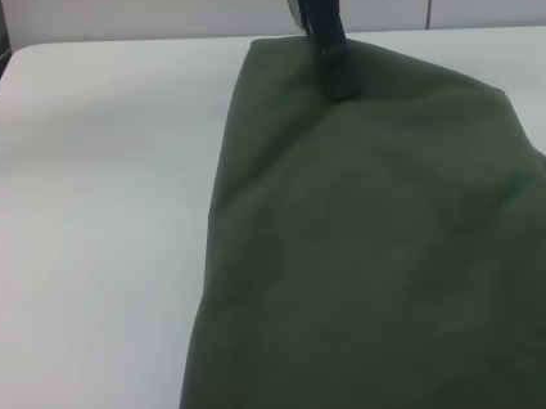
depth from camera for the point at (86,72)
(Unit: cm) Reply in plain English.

Relative to the camera, the point at (86,72) sits at a depth of 69.9 centimeters.

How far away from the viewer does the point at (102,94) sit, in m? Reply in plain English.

Along the camera's viewing axis, the point at (102,94) is 0.658 meters out.

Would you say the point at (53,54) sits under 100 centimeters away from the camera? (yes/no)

yes

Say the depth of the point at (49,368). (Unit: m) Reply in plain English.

The point at (49,368) has a depth from the camera of 0.369 meters.

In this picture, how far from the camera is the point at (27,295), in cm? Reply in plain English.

From the lens, the point at (27,295) is about 41.9 centimeters away.

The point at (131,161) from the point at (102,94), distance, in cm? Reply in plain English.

Going straight from the point at (131,161) to the point at (102,94) covers 12.8 centimeters.

